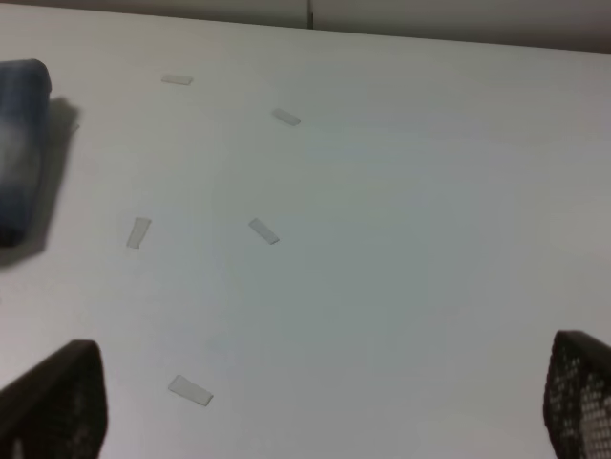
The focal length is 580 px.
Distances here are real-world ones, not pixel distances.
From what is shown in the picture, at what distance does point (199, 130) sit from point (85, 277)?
0.603 ft

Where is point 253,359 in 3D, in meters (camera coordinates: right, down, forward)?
(-0.038, 0.091, 0.409)

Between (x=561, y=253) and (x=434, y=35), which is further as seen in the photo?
(x=434, y=35)

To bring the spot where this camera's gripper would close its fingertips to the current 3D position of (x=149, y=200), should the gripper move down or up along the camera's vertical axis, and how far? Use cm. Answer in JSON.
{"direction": "up", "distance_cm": 5.5}

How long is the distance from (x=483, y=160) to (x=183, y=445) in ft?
1.152

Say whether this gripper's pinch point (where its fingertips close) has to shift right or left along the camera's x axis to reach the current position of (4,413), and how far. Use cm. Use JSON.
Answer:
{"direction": "left", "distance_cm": 4.8}

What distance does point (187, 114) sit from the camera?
0.577m

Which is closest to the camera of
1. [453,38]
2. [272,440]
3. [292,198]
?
[272,440]

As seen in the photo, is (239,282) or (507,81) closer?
(239,282)

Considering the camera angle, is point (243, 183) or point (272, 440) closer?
point (272, 440)

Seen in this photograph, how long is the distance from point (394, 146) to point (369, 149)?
2.4cm

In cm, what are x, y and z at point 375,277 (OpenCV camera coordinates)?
(5.3, 3.7, 45.2)

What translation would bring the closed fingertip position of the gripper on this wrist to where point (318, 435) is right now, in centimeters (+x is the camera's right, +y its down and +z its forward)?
(0.4, 10.2, 25.4)

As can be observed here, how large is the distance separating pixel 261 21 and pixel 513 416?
538 millimetres

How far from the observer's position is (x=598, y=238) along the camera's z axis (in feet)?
1.558

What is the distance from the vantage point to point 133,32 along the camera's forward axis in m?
0.667

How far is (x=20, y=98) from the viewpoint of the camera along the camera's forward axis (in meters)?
0.500

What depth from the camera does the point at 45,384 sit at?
0.323 feet

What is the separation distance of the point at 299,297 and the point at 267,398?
0.082 metres

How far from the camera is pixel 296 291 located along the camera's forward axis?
0.445 metres

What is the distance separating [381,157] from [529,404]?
248 millimetres

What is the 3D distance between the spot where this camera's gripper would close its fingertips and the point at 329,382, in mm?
288

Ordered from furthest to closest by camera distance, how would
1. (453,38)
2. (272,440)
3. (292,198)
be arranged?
(453,38) → (292,198) → (272,440)

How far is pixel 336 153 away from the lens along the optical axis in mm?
541

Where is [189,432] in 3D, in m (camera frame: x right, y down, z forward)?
(-0.076, 0.130, 0.377)

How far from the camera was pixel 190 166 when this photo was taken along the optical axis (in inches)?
20.88

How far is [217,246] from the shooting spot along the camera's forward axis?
473 mm
